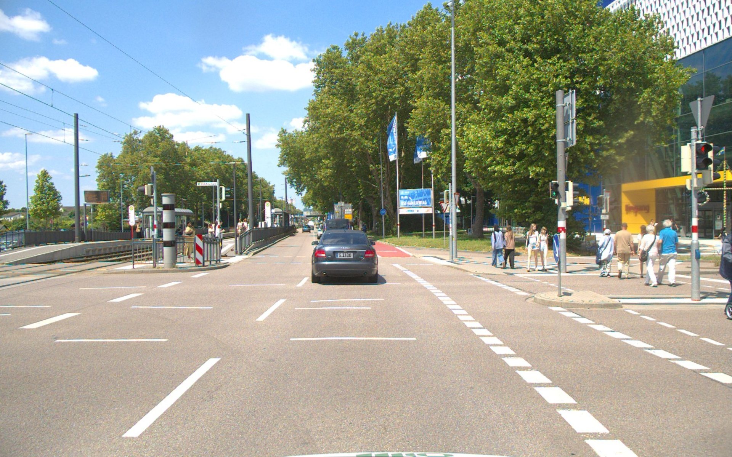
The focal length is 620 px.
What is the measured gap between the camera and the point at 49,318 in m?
9.79

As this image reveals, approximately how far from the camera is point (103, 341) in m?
8.07

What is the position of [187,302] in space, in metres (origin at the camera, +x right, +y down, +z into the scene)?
(-3.69, 1.47, 12.30)

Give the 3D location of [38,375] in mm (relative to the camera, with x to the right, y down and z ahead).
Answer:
(-3373, 1454, 6226)

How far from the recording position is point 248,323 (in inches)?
384

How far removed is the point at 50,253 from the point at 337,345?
28.5 meters

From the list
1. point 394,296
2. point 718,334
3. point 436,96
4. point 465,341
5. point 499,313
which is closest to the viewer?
point 465,341

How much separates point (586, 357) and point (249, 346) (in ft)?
13.4

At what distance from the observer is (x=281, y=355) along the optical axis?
7184mm

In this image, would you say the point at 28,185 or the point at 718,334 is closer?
the point at 718,334

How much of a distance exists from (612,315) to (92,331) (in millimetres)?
8409

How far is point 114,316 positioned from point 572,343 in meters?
7.32

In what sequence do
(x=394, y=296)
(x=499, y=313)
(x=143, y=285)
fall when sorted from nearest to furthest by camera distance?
(x=499, y=313) < (x=394, y=296) < (x=143, y=285)

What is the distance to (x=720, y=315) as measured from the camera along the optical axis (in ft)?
34.9

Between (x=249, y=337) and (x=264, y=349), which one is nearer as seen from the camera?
(x=264, y=349)

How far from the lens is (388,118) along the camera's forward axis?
60821mm

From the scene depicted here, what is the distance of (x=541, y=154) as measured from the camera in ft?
118

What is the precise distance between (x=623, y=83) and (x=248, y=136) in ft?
79.9

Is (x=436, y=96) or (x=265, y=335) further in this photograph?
(x=436, y=96)

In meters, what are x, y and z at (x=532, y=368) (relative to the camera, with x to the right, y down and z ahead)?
(1.73, 1.48, 6.65)

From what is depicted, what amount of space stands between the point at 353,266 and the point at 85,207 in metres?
35.1

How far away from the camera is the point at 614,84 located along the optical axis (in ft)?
115

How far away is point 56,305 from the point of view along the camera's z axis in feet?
38.6
